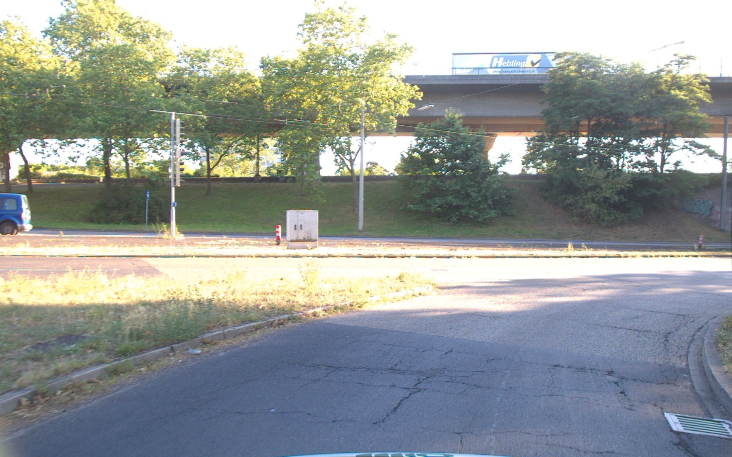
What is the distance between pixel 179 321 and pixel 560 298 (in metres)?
8.98

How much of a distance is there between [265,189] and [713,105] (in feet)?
156

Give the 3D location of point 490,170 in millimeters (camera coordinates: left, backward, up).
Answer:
(-10856, -56523, 4792)

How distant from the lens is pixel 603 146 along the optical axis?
5277cm

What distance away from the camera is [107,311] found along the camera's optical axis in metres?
8.28

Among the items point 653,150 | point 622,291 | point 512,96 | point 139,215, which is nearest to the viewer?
point 622,291

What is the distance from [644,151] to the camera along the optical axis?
2051 inches

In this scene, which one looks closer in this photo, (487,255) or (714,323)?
(714,323)

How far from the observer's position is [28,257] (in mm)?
17546

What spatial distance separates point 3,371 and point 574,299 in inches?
427

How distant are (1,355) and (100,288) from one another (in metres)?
5.01

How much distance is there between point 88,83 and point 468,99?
38.0 m

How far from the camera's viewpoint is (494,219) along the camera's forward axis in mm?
53486

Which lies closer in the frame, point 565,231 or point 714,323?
point 714,323

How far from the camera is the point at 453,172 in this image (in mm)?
57883

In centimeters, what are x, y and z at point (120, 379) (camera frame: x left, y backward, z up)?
(231, -566, -136)

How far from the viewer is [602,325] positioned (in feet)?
32.9

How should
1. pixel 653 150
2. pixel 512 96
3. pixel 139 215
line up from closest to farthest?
pixel 139 215 < pixel 653 150 < pixel 512 96

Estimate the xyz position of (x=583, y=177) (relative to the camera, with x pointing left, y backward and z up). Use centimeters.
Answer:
(-2166, -6289, 463)

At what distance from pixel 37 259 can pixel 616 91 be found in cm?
4930

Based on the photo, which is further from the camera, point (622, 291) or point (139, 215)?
point (139, 215)

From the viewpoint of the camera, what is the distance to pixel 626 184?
170 feet

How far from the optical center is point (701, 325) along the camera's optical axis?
1039 cm
